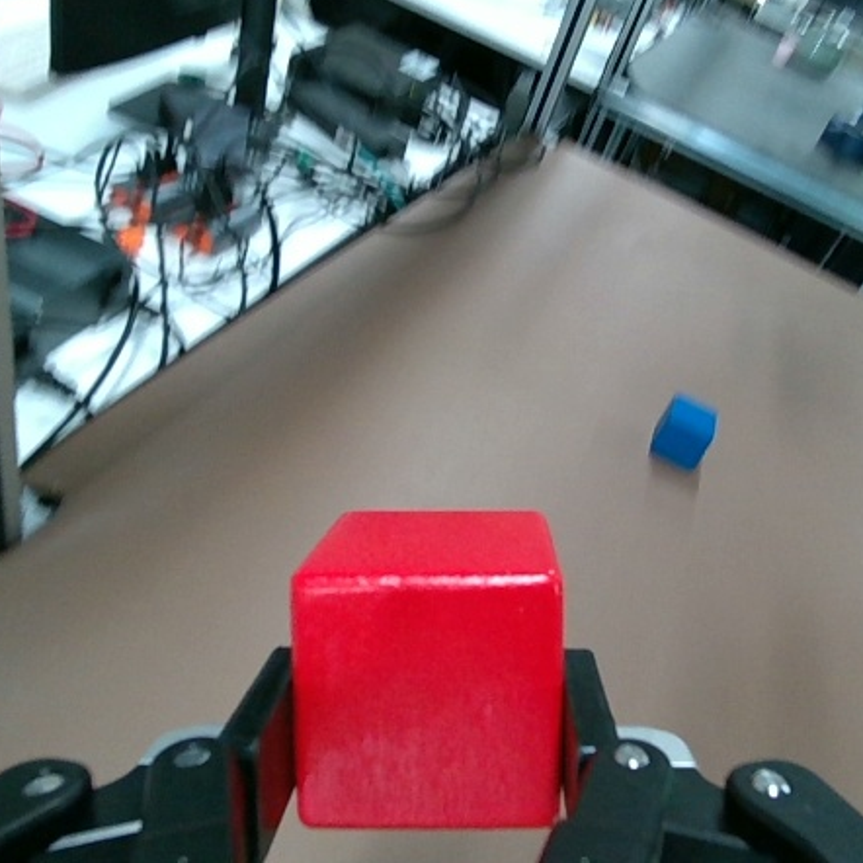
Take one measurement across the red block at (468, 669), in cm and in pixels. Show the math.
Physical span ≈ 4.9 cm
Endpoints: (293, 669), (565, 669)
Apparent span = 565 - 293 = 272 px
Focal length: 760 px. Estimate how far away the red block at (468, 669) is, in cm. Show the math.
Distance from the camera = focal length · physical span / apparent span = 760 · 4.9 / 272 = 13.7 cm
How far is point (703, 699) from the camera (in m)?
0.583
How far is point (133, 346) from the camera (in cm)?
65.4
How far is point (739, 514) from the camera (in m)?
0.773
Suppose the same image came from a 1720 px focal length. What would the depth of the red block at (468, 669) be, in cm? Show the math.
Distance from the camera = focal length · physical span / apparent span = 1720 · 4.9 / 272 = 31.0 cm
